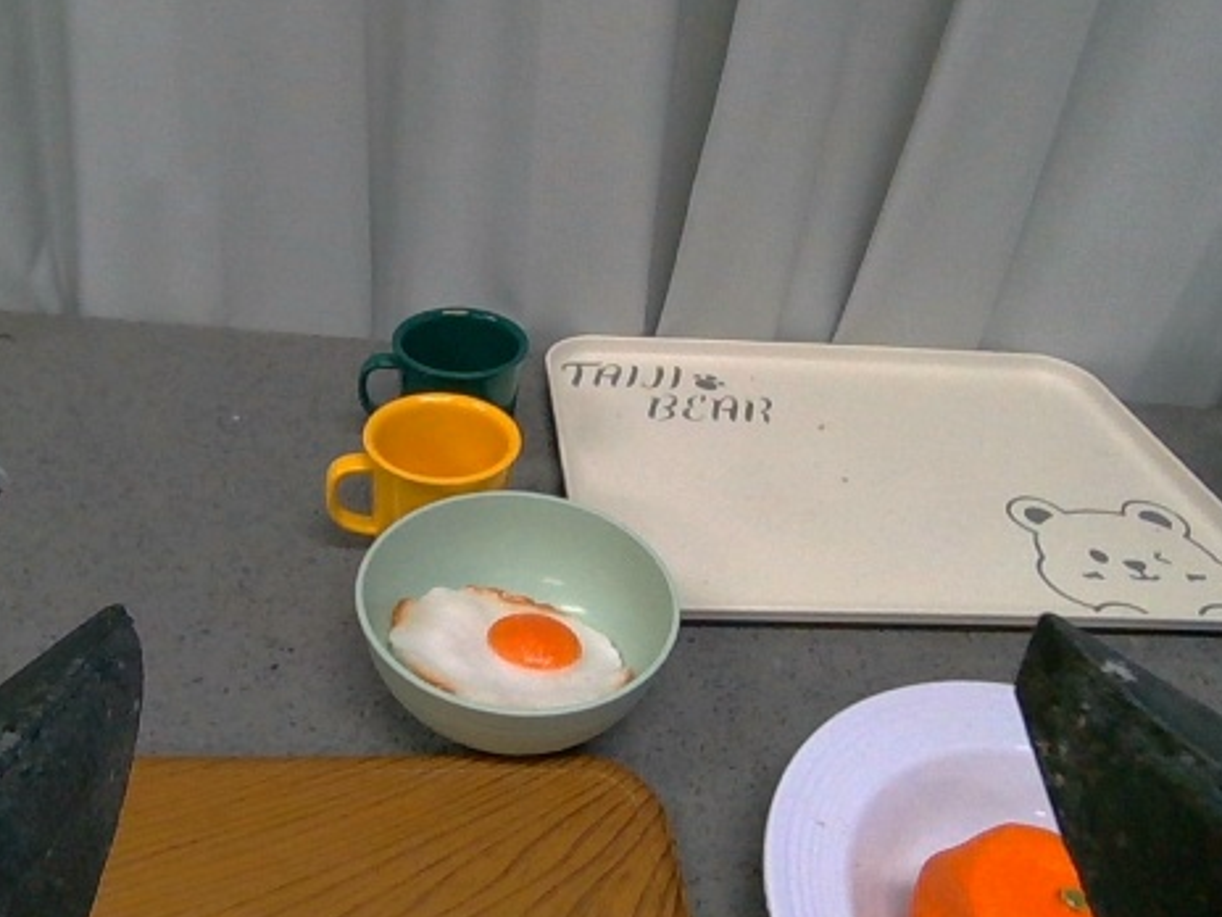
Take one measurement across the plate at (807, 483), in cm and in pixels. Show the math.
Real size ≈ 38.4 cm
Edges: (565, 473), (1220, 500)
Size in pixels = √((1220 − 565)² + (500 − 473)²) = 656 px
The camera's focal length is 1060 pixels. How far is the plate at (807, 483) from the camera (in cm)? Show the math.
Depth = focal length × real size ÷ size in pixels = 1060 × 38.4 ÷ 656 = 62.0 cm
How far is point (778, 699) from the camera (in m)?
0.474
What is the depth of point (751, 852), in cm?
40.6
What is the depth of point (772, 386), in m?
0.702
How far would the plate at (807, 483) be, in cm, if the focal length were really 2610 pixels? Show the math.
Depth = focal length × real size ÷ size in pixels = 2610 × 38.4 ÷ 656 = 152.8 cm
